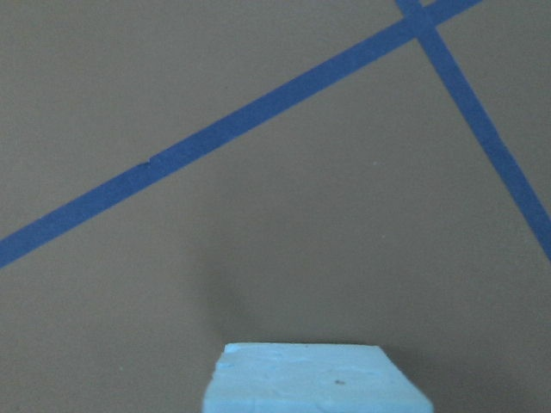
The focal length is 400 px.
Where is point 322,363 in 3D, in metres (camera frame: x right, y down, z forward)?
(0.016, 0.054, 0.139)

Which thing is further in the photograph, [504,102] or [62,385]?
[504,102]

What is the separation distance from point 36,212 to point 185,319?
0.073 m

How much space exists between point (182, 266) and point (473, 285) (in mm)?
122

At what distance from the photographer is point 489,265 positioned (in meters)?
0.171

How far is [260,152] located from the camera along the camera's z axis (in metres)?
0.166

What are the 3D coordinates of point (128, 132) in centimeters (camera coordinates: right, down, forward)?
(-6.0, -3.1, 16.3)

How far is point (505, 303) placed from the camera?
0.560 feet

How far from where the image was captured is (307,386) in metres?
0.117

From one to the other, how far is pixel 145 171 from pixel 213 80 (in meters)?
0.047

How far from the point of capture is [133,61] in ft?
0.540

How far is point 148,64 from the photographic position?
16.5 centimetres

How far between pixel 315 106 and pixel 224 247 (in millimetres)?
71

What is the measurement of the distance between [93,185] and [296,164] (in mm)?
83

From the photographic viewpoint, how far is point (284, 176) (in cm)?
16.7

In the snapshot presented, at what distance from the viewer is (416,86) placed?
17.3 cm

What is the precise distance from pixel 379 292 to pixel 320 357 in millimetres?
39

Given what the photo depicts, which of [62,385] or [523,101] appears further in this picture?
[523,101]

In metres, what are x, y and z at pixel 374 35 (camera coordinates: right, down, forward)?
(0.043, -0.075, 0.173)

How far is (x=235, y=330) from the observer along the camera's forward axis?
0.161 m
